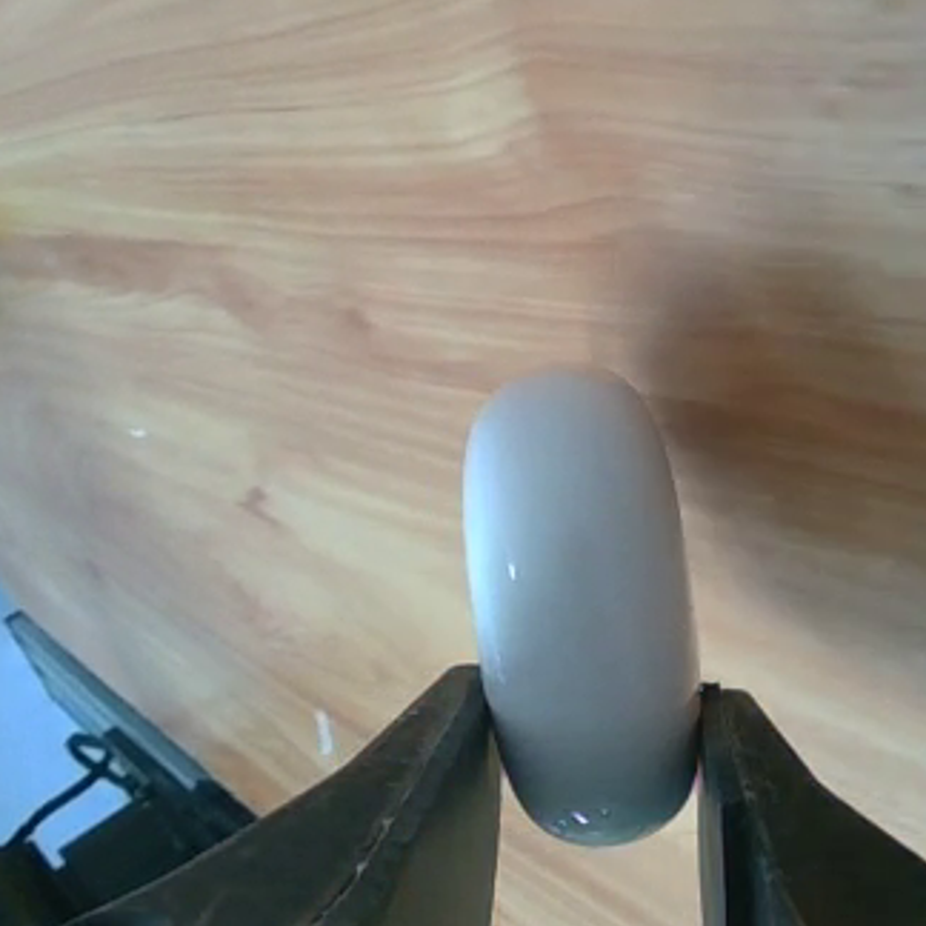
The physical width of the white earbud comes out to two centimetres.
